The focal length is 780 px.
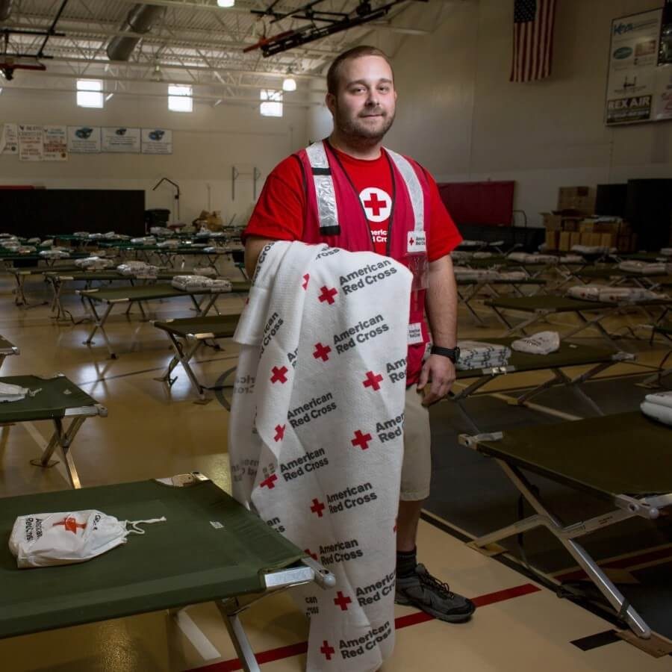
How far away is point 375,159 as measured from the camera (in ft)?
7.14

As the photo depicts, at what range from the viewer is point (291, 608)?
8.07 ft

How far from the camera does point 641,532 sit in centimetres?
316

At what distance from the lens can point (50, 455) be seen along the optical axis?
388 cm

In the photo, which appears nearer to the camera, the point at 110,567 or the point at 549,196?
the point at 110,567

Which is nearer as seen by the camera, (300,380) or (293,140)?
(300,380)

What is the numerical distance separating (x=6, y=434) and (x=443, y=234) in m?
3.17

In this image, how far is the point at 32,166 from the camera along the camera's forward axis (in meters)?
22.4

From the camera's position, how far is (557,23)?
15.2m

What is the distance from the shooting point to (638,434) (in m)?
2.98

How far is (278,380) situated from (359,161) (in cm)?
67

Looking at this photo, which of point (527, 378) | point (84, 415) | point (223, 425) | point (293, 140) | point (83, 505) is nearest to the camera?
point (83, 505)

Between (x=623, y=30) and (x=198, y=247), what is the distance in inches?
332

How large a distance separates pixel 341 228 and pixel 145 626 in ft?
4.36

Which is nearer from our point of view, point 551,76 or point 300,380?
point 300,380

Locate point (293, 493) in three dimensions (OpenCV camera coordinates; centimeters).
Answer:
(-11, 41, 202)

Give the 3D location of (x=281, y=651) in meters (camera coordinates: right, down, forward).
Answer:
(-0.15, 0.89, 2.21)

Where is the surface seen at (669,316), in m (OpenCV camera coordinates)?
(4.02, -0.24, 9.44)

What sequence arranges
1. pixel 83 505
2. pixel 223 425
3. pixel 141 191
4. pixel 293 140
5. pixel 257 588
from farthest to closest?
pixel 293 140
pixel 141 191
pixel 223 425
pixel 83 505
pixel 257 588

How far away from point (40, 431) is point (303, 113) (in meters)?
23.0

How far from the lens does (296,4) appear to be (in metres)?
18.6

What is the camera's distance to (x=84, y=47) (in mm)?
21031

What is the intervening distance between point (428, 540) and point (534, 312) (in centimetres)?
356
